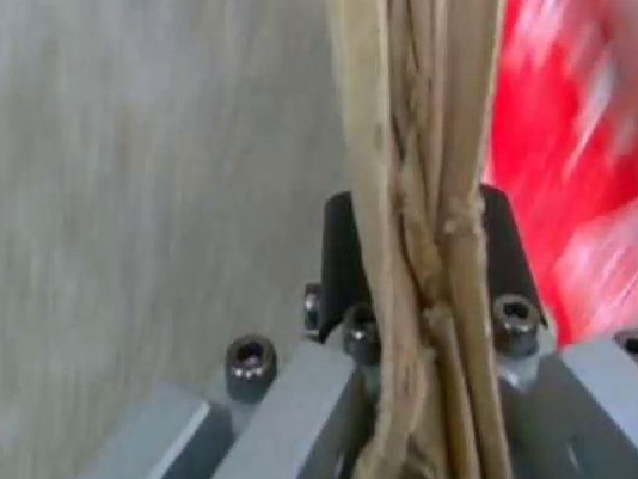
I want to know how far the surface at column 575, row 72 is from the camera. Give it in centimetres.
From where the picture was taken, the surface at column 575, row 72 is about 18.8cm away.
At what distance from the camera does the surface at column 240, row 23 appear in centimetres?
Seen from the camera, the surface at column 240, row 23 lies at a depth of 21.0cm.
Can you tell if the surface at column 275, row 280 is more than 37cm away from the camera? True or false?
False.
How far away does the surface at column 51, row 325 sit from the point where this was shot in centimetres?
In camera coordinates, the surface at column 51, row 325 has a depth of 18.8cm.
How far away from the viewer does the surface at column 105, row 276 sit in centimetres?
In this image, the depth of the surface at column 105, row 276 is roughly 19.1cm.
Distance of the surface at column 304, row 124 from the lens in centimetres?
In camera coordinates, the surface at column 304, row 124 has a depth of 20.3cm.
